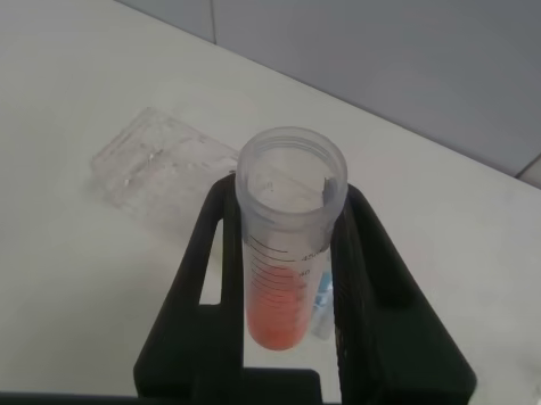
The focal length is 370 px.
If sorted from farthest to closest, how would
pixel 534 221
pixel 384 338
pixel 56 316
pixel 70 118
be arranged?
pixel 70 118 → pixel 534 221 → pixel 56 316 → pixel 384 338

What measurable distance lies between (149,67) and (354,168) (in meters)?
0.29

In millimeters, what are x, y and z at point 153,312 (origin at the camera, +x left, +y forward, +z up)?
(102, 316, -96)

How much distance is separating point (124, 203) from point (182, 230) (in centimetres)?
7.1

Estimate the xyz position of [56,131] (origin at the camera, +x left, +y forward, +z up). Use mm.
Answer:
(249, 418, 83)

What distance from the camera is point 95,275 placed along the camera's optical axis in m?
0.33

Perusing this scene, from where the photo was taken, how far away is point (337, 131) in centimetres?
42.9

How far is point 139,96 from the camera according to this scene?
0.45 m

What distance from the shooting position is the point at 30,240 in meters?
0.35

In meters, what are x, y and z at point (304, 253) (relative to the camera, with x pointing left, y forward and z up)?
(-0.010, 0.112, -0.015)

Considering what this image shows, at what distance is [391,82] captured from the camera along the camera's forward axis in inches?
15.74

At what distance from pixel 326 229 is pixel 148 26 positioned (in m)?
0.52

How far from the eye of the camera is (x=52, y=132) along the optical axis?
41.6 centimetres

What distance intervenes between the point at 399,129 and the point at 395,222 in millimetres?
125

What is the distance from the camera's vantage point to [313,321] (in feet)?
1.03

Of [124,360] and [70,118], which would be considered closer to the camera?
[124,360]

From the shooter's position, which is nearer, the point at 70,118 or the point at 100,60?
the point at 70,118

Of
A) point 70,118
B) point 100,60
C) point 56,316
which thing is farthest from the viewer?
point 100,60

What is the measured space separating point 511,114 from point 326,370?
29.2 cm

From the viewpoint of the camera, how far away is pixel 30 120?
1.396 feet

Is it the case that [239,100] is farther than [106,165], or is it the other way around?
[239,100]

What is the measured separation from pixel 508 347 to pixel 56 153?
48.0 centimetres

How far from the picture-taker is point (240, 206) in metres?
0.11
